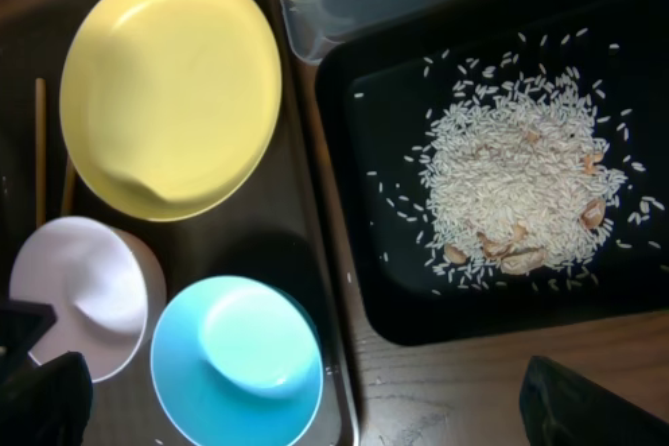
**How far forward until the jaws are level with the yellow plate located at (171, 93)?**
0.279 m.

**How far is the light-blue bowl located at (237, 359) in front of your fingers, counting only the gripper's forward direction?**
Roughly 0.187 m.

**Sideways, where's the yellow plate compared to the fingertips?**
From here, 0.102 m left.

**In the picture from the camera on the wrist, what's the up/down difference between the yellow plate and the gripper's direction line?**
About 0.030 m up.

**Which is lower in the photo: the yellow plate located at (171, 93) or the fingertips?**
The fingertips are lower in the photo.

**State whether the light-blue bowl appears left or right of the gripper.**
Looks like left.

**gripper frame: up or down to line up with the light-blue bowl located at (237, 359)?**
Go down.

